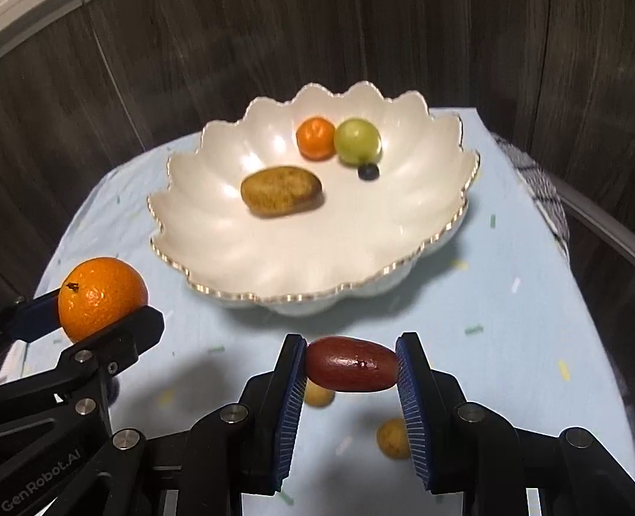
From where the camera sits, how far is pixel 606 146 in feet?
0.953

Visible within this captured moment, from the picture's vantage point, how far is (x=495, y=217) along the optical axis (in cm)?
29.9

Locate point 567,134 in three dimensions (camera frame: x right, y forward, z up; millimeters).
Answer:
(288, 335, 144)

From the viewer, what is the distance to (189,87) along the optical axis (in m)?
0.528

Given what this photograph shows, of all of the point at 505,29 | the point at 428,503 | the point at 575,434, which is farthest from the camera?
the point at 505,29

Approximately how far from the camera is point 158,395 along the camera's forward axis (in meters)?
0.255

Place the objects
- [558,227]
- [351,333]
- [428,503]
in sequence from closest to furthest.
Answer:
[428,503]
[351,333]
[558,227]

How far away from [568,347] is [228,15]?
61.2 cm

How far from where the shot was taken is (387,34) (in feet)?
1.760

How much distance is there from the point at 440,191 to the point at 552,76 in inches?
8.41

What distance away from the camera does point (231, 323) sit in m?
0.288

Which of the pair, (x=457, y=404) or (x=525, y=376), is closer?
(x=457, y=404)

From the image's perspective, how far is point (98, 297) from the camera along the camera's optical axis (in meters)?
0.136

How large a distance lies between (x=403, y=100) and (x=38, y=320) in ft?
1.190

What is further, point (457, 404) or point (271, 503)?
point (271, 503)

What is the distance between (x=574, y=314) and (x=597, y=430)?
3.56 inches

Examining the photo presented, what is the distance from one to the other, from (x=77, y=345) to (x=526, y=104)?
1.590 feet

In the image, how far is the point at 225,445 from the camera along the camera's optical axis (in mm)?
67

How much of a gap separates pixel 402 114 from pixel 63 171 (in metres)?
0.540

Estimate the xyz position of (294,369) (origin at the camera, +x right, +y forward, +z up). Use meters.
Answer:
(-0.007, 0.099, -0.031)

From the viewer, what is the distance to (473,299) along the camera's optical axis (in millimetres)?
254

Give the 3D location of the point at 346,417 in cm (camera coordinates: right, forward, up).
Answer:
(1.7, 22.1, -10.3)

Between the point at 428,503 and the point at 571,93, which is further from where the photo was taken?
the point at 571,93
